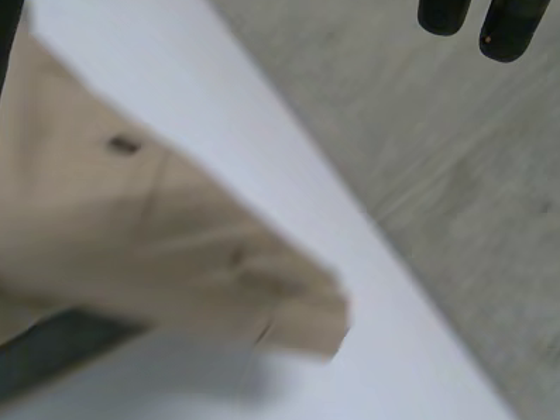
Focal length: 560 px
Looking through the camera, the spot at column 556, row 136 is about 20.9 inches away.
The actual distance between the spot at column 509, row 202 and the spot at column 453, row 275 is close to 3.7 inches.
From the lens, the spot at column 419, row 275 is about 23.8 inches away.
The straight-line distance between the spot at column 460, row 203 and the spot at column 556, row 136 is 4.4 inches.
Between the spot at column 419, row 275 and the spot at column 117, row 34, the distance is 15.5 inches.
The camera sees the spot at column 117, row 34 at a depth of 19.9 inches.
